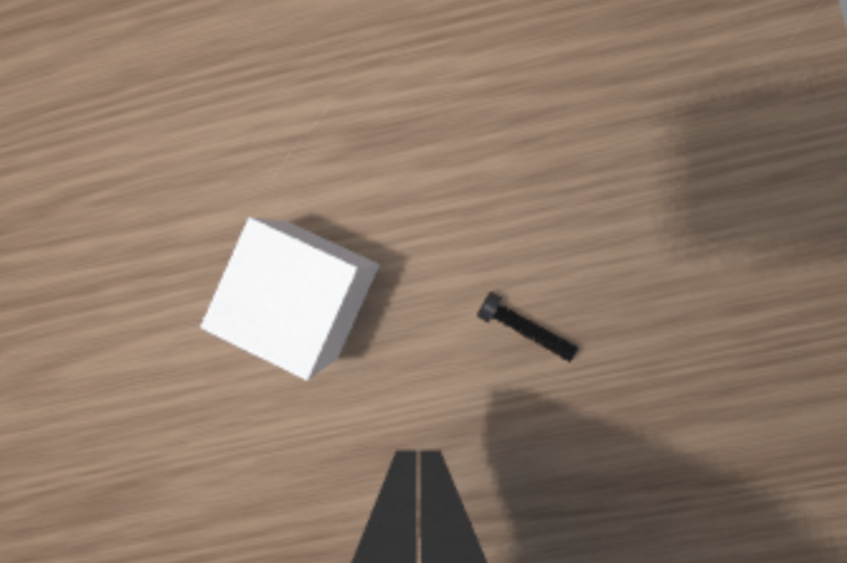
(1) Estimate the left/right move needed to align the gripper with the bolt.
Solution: Right: 3.4 centimeters
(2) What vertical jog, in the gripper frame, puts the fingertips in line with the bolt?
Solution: Up: 0.6 centimeters
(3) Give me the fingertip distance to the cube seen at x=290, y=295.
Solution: 6.0 centimeters
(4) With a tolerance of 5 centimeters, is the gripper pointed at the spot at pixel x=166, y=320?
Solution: No
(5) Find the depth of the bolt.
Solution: 19.3 centimeters
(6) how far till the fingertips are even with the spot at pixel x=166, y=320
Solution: 7.5 centimeters
